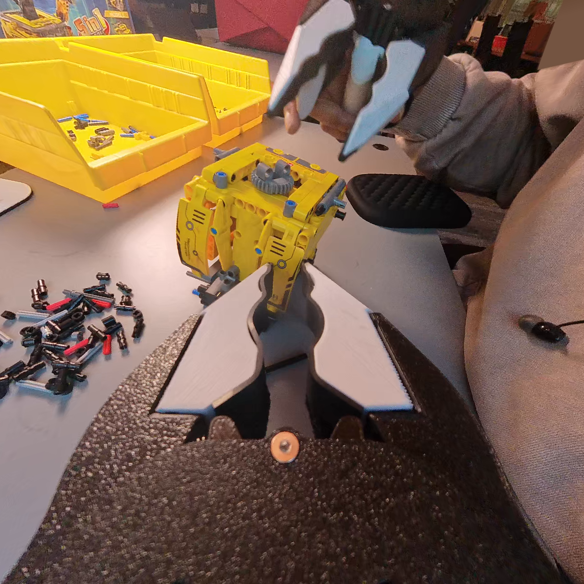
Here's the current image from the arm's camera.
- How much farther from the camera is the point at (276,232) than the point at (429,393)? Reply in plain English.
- Compared with the point at (429,393), the point at (276,232) is farther from the lens by 84 millimeters.
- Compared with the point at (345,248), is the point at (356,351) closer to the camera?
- Yep.
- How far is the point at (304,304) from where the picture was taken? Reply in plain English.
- In camera coordinates, the point at (304,304) has a depth of 238 millimeters.
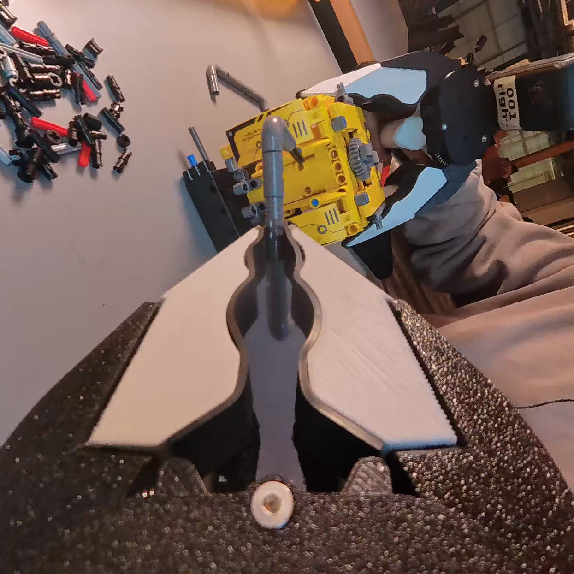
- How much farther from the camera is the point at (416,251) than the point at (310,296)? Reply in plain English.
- Compared with the point at (310,296), the point at (416,251) is farther from the lens by 480 millimeters.
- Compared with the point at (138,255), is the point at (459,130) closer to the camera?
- Nope.
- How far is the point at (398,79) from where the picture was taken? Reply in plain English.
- In camera coordinates, the point at (398,79) has a depth of 267 millimeters.
